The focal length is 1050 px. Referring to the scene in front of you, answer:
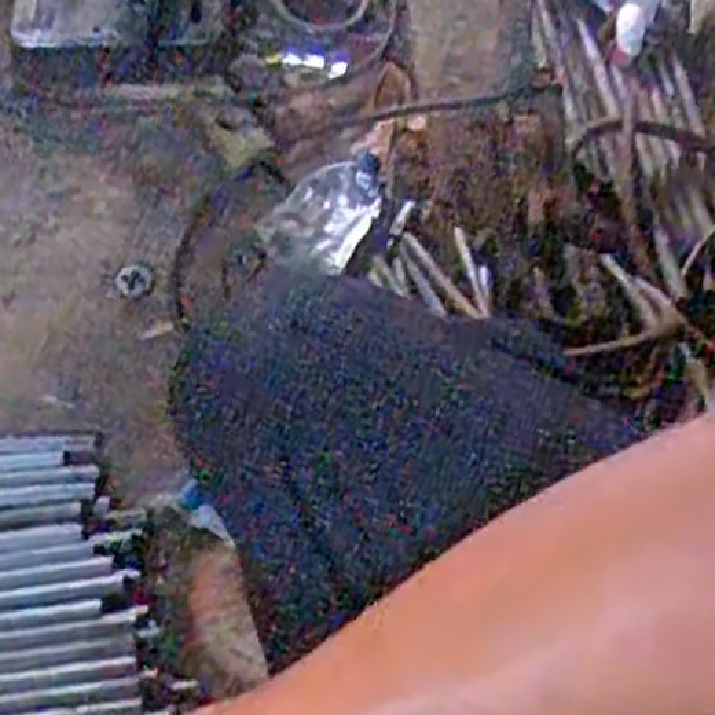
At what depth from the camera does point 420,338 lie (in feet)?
3.192

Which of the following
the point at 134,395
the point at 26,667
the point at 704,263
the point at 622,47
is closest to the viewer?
the point at 26,667

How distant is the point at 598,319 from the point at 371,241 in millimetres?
282

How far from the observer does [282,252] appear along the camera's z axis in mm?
1038

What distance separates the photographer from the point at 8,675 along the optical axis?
77.8 centimetres

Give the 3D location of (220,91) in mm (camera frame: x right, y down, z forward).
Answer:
(-154, -300, 1163)

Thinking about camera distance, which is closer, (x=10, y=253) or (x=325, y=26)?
(x=10, y=253)

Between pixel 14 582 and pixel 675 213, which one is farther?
pixel 675 213

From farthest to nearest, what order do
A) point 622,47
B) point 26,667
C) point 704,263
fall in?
point 622,47, point 704,263, point 26,667

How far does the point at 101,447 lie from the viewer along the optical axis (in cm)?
94.7

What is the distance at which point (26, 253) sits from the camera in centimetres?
107.1

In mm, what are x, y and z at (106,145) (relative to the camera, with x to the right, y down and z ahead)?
(-274, -232, 1125)

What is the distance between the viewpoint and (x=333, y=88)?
3.990ft

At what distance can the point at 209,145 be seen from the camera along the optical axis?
1.116 m

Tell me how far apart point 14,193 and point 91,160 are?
9.1cm

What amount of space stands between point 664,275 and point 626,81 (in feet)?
0.997

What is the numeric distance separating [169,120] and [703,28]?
638 millimetres

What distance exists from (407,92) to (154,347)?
44.5 cm

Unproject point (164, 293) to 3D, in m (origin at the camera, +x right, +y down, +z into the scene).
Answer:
(-0.196, -0.065, 1.055)

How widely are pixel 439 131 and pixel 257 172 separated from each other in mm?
196

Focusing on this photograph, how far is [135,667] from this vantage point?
80.1cm

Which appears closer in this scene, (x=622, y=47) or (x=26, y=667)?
(x=26, y=667)

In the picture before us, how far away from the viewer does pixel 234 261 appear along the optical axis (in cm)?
104.9
